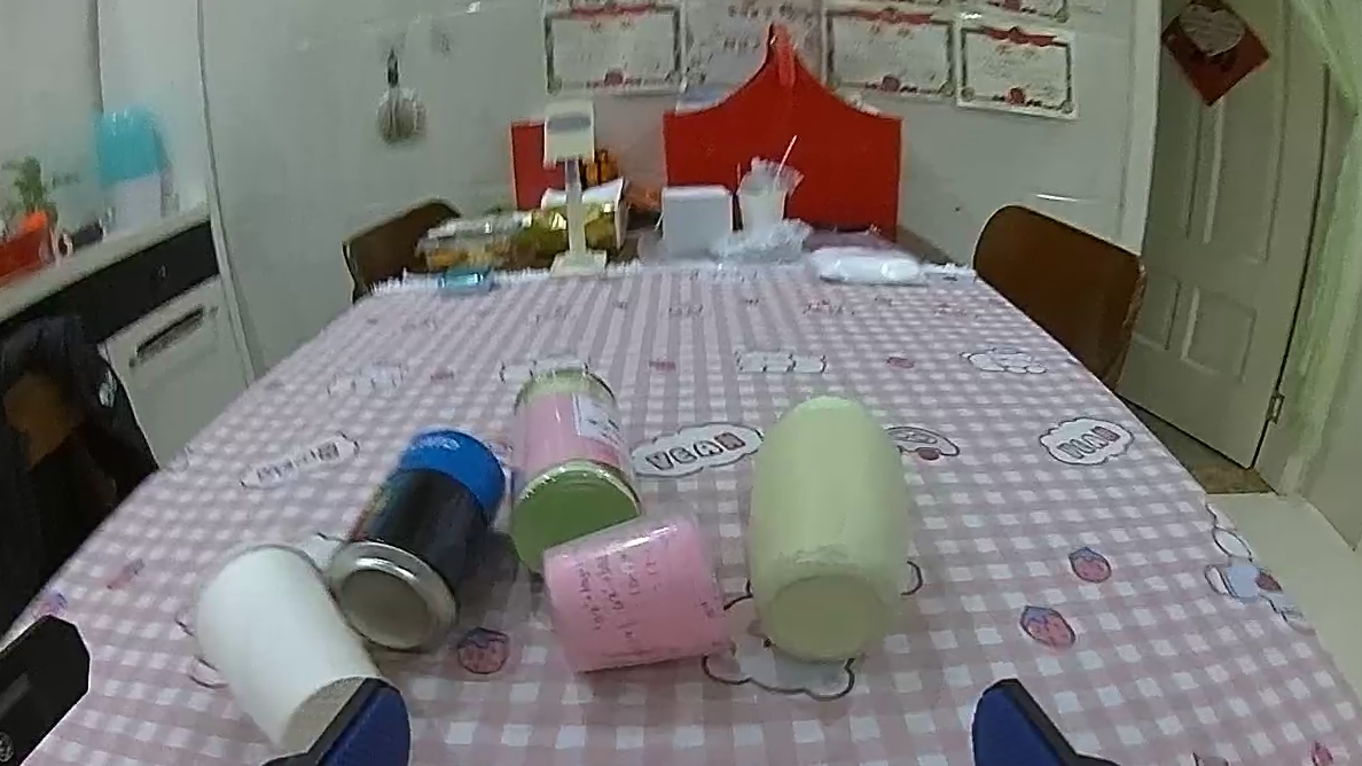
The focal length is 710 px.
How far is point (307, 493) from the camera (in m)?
0.442
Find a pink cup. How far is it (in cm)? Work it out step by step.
Pixel: (631, 592)
Edge pixels: (550, 608), (715, 579)
Apparent size = √((715 - 550)² + (608 - 579)²) = 168 px
Real size ≈ 6.7 cm
Distance = focal length × real size / apparent size = 710 × 6.7 / 168 = 28.3 cm
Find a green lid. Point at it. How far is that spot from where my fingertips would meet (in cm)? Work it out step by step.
Where the fingertips would meet: at (695, 682), depth ≈ 12.9 cm
Green lid: at (579, 499), depth ≈ 33.5 cm
Forward = object depth - fingertip depth = 33.5 - 12.9 = 20.6 cm
Right of the fingertips ≈ -5.3 cm
Down from the fingertips ≈ -3.1 cm
Total distance = √(forward² + right² + down²) = √(20.6² + (-5.3)² + (-3.1)²) = 21.5 cm
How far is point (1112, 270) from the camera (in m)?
0.765
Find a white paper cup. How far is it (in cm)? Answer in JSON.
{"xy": [274, 633], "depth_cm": 24.1}
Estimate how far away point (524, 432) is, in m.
0.400
